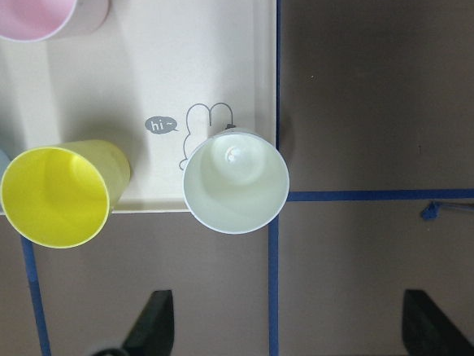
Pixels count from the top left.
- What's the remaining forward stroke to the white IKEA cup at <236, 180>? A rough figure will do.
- Around 20 centimetres to go.
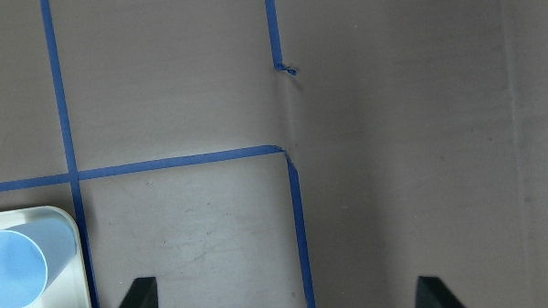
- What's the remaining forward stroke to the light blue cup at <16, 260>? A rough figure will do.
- Around 27 centimetres to go.
